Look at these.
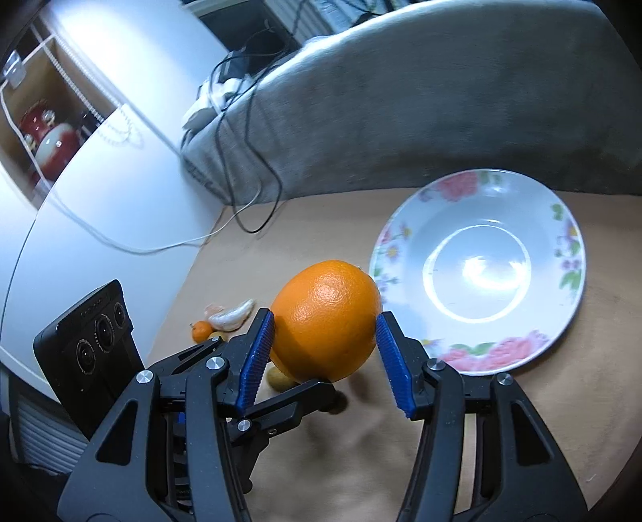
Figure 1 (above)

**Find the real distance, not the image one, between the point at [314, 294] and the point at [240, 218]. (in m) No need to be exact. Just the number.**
0.43

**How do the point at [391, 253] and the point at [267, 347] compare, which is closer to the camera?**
point at [267, 347]

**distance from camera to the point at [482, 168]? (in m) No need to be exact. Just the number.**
0.19

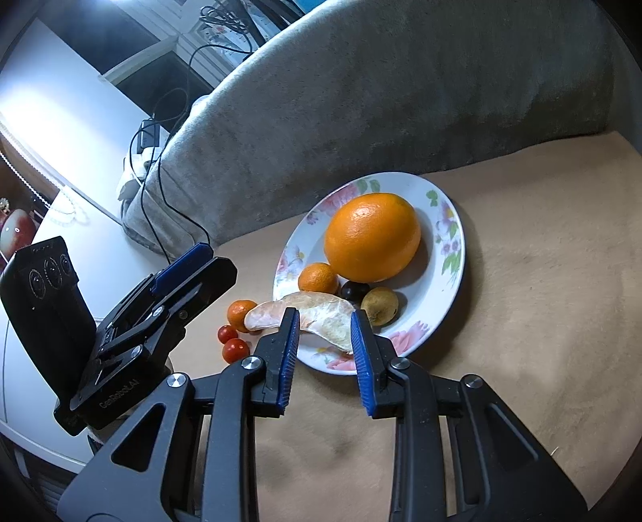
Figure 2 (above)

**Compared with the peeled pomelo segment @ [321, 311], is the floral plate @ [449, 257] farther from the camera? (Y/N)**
N

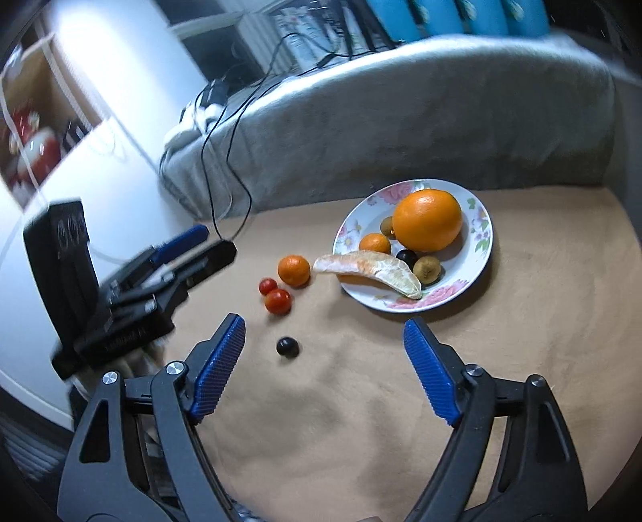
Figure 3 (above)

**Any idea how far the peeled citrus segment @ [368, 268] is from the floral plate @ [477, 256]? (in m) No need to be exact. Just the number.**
0.11

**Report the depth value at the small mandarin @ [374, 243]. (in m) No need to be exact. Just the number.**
0.26

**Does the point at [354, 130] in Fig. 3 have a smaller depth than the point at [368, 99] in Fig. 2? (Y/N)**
N

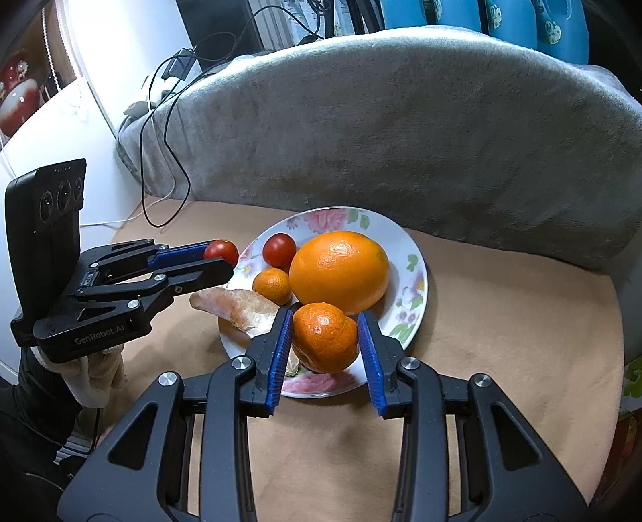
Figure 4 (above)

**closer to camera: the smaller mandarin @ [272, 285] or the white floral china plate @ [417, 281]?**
white floral china plate

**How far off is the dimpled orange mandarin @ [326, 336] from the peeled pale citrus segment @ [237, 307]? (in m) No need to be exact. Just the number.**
0.10

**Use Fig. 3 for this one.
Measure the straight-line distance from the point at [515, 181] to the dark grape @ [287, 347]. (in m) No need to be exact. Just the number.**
0.35

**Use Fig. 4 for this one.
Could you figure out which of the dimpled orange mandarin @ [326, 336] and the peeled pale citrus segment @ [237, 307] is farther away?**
peeled pale citrus segment

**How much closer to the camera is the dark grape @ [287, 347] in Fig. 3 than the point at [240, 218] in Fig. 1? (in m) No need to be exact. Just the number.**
0.26

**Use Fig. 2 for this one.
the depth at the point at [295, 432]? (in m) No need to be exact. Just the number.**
0.17

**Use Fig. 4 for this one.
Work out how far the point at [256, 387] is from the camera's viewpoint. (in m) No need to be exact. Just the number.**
0.07

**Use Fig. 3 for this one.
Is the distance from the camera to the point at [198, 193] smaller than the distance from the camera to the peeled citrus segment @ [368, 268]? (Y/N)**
N

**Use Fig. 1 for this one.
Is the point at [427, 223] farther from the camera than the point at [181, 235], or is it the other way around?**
point at [181, 235]

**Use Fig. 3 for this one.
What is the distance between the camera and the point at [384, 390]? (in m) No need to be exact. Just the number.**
0.19

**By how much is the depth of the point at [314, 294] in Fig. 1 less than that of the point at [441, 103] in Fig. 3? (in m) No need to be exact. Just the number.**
0.09

